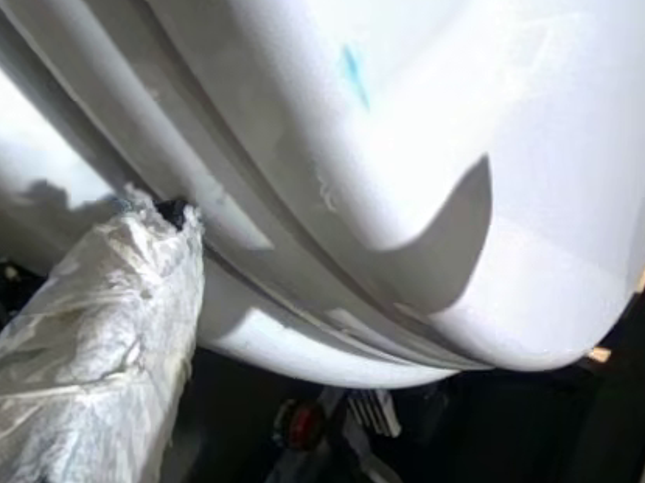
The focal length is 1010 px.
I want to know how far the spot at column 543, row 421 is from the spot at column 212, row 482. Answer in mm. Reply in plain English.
The Euclidean distance from the spot at column 543, row 421 to the spot at column 212, row 482 measures 158 mm.
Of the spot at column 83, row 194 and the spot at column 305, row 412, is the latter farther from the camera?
Yes.
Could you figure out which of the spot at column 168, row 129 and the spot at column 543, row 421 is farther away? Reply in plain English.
Checking the spot at column 168, row 129 against the spot at column 543, row 421, the farther from the camera turns out to be the spot at column 543, row 421.
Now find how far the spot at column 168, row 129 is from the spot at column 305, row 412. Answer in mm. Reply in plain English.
The spot at column 305, row 412 and the spot at column 168, row 129 sit about 414 mm from each other.
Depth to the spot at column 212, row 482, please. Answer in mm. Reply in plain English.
Seen from the camera, the spot at column 212, row 482 lies at a depth of 462 mm.
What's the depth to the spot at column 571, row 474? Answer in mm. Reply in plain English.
The estimated depth of the spot at column 571, row 474 from the camera is 428 mm.
